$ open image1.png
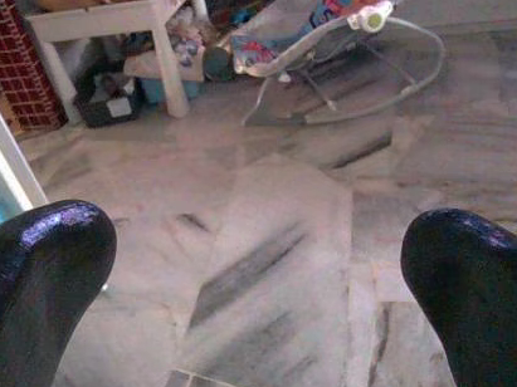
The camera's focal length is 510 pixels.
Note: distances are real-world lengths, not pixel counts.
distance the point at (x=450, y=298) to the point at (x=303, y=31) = 64.7 inches
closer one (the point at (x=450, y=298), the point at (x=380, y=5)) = the point at (x=450, y=298)
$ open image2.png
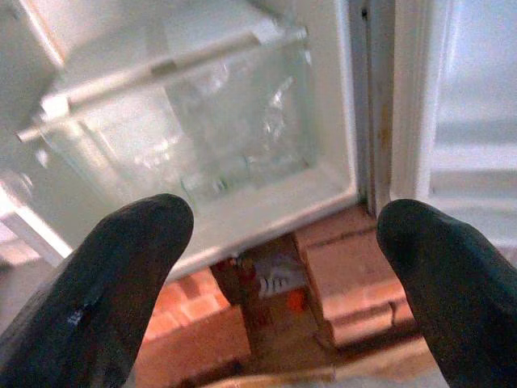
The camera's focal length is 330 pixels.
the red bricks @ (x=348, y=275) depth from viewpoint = 17.7 inches
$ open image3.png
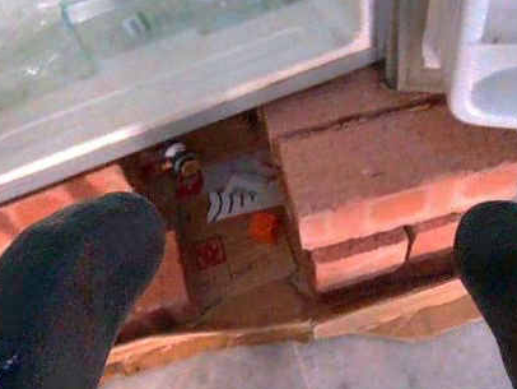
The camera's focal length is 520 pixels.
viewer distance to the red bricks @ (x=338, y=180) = 17.1 inches
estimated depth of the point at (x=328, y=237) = 17.5 inches
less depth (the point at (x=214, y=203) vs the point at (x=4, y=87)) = the point at (x=4, y=87)
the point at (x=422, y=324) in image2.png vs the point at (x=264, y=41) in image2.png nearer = the point at (x=422, y=324) in image2.png
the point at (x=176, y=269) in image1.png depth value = 45.8 inches
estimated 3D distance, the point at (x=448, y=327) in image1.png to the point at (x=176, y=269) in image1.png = 43.4 inches
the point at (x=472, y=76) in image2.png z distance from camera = 12.0 inches
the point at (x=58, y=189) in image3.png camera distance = 19.4 inches
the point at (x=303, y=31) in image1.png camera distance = 64.7 inches
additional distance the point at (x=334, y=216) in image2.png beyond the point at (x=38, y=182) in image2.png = 5.4 inches
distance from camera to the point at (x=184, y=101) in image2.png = 16.9 inches
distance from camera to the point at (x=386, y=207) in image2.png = 3.9 inches
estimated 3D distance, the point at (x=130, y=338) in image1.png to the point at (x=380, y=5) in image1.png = 41.3 inches
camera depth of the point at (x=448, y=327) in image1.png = 3.6 inches
